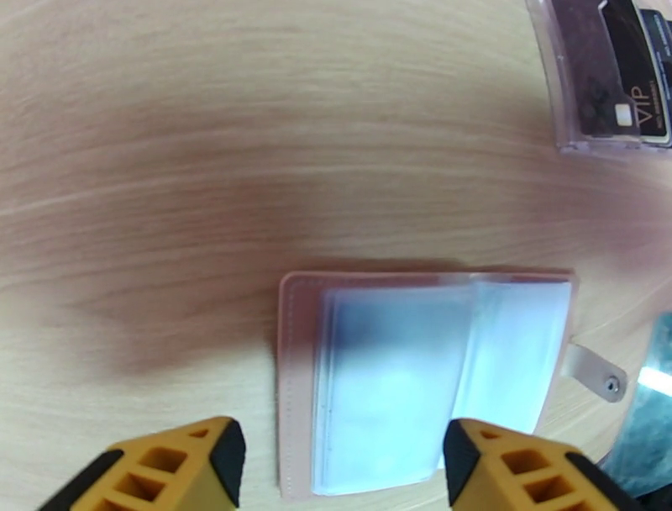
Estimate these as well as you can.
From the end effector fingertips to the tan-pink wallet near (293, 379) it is 4.0 centimetres.
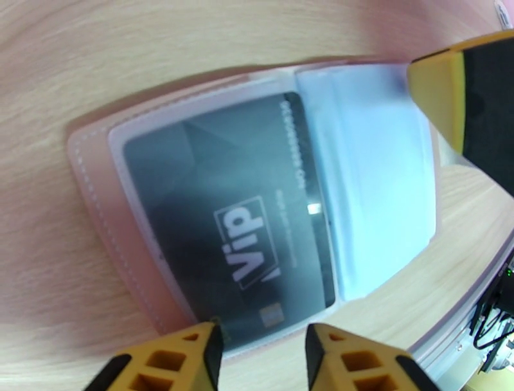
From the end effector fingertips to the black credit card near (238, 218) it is 4.5 centimetres.
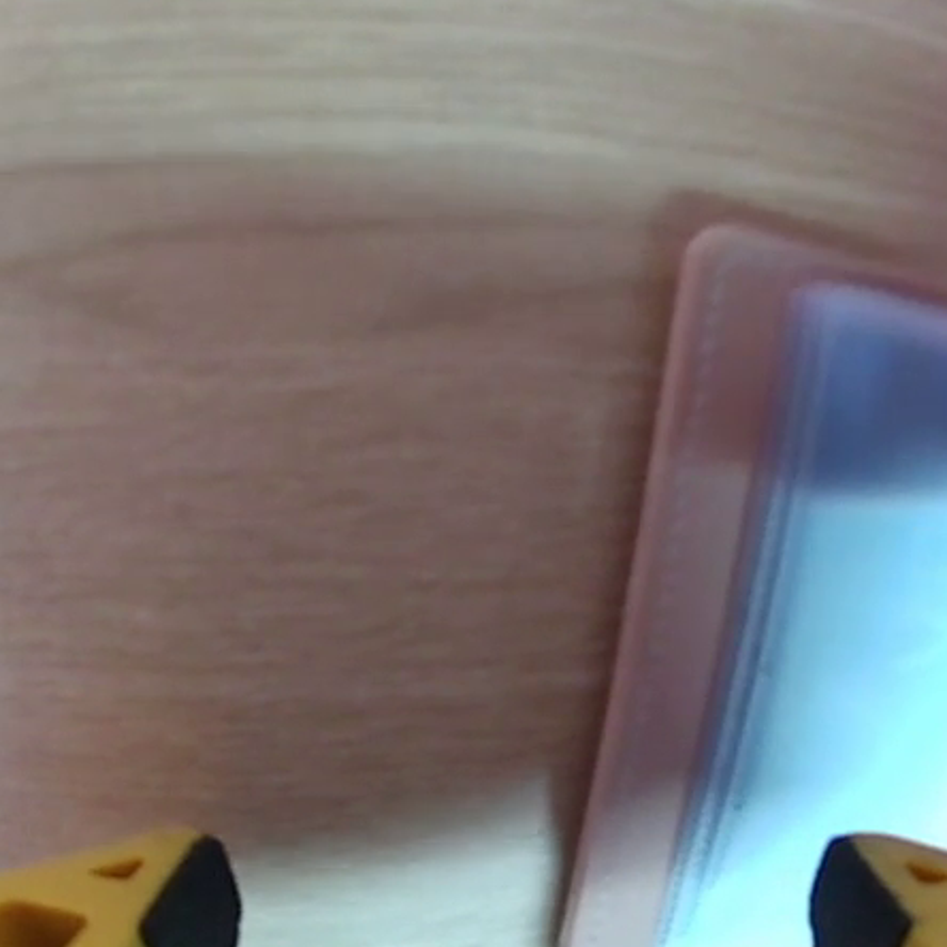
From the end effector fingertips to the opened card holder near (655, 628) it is 3.6 centimetres.
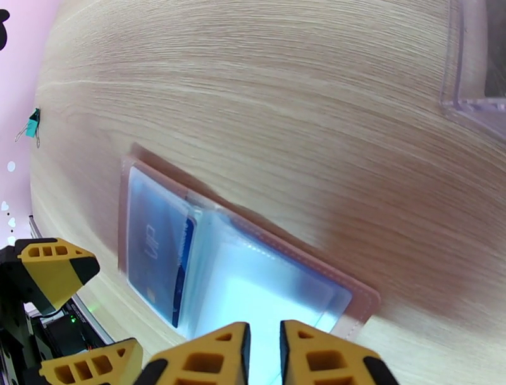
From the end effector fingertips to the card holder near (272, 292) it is 2.8 centimetres.
